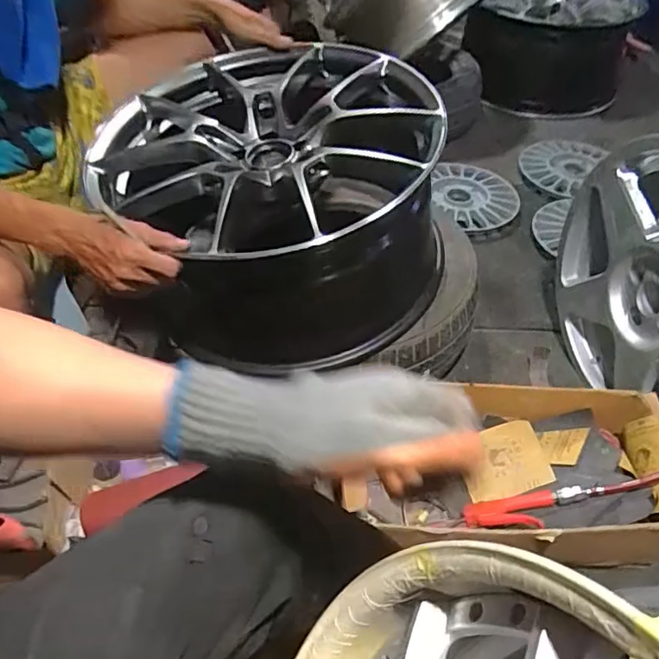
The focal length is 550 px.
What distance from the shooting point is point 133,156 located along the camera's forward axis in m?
0.853

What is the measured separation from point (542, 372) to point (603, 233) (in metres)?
0.261

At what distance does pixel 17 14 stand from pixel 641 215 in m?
0.835

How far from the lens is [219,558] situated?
0.346 meters

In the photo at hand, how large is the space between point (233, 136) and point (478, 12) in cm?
108.2

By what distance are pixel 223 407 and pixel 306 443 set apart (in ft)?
0.167

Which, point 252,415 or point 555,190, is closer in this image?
point 252,415

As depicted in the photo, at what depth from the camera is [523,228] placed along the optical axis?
132.3 centimetres

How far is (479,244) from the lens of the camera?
4.238 ft

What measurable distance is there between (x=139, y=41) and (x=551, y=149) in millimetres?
1011

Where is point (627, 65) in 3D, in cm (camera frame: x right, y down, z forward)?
(110.0, -94.7, 208.8)

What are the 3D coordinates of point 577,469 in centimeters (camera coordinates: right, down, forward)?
(38.2, 21.6, 78.5)

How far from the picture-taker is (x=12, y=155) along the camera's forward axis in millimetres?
872

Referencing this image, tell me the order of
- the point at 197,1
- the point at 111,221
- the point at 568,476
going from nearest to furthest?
the point at 111,221
the point at 568,476
the point at 197,1

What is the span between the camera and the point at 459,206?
133.0 centimetres

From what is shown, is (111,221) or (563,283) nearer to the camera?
(111,221)

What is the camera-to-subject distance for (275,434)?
29.8cm

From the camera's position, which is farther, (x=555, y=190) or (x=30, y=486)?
(x=555, y=190)

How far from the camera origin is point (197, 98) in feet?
3.250

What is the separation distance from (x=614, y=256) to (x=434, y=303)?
0.974 feet

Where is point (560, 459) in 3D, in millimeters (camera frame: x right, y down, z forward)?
(357, 201, 793)

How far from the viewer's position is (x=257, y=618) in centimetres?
37.3

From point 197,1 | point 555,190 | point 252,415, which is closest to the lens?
point 252,415
